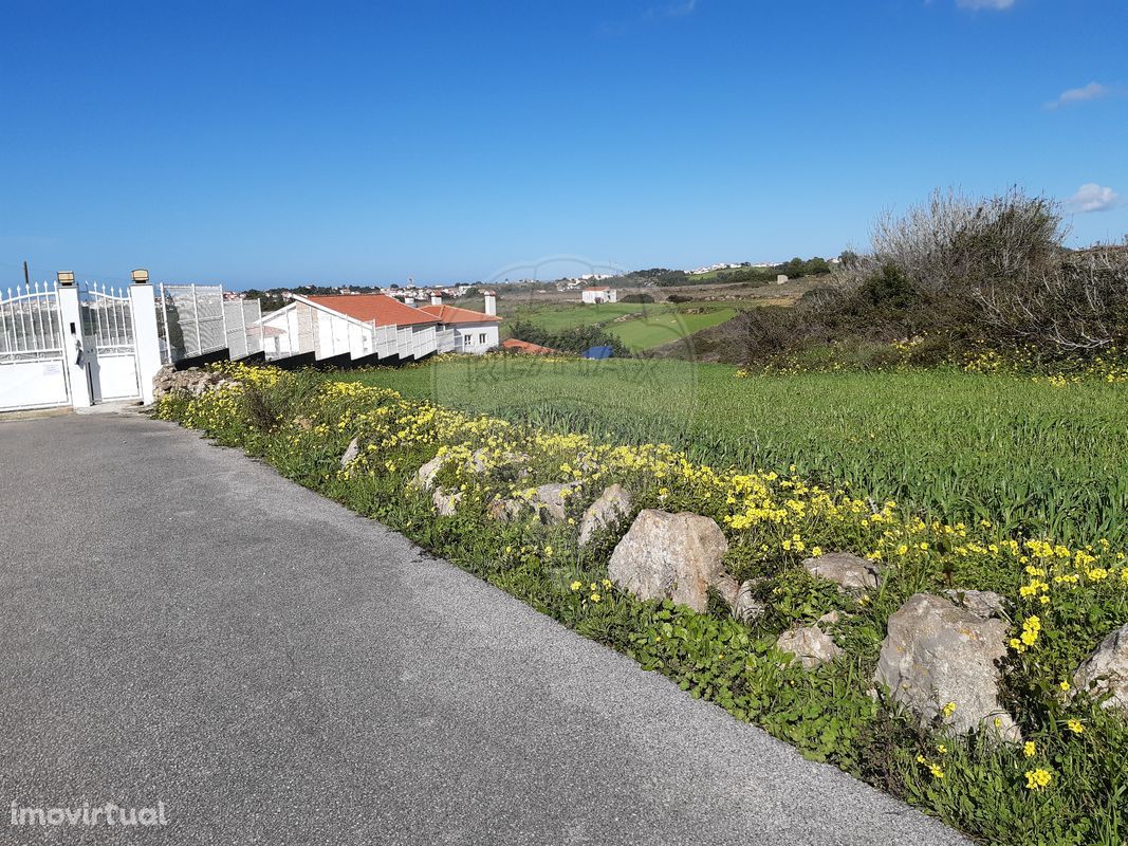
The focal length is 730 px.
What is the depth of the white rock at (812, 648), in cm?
376.6
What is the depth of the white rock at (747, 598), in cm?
423.4
